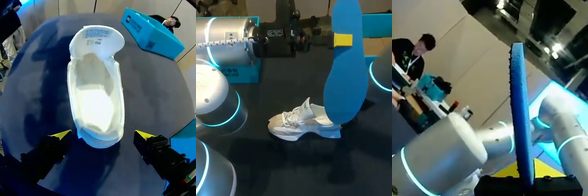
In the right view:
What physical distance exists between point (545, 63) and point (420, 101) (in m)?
6.472

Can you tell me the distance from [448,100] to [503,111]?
2.765 feet

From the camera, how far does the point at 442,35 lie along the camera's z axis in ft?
8.455

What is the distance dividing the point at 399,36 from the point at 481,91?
1.546 m

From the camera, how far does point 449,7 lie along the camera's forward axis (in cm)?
232.0

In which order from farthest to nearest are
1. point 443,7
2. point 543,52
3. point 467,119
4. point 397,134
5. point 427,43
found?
point 543,52 > point 443,7 > point 467,119 > point 427,43 > point 397,134

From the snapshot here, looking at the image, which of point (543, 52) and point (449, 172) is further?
point (543, 52)

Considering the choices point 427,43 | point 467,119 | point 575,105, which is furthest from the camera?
point 467,119

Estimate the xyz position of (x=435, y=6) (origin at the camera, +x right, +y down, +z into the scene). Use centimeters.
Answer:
(-92.6, -136.2, 214.9)

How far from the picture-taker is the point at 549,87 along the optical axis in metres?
1.710

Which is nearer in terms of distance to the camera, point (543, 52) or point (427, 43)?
point (427, 43)

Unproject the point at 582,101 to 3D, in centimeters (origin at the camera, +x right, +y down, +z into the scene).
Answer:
(90.0, 4.0, 143.1)

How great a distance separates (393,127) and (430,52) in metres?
2.044

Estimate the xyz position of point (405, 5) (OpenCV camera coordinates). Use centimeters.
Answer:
(-128.3, -124.7, 183.2)

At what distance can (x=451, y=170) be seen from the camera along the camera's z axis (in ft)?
0.680

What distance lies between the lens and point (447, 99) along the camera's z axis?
2.361 meters

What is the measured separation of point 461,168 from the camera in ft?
0.697

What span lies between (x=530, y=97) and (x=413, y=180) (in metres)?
1.950

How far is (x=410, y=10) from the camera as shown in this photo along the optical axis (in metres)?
1.935

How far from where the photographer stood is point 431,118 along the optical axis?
1863mm

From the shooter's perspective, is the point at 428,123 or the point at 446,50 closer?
the point at 428,123

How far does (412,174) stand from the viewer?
196 millimetres

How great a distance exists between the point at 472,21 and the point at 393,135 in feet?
7.627
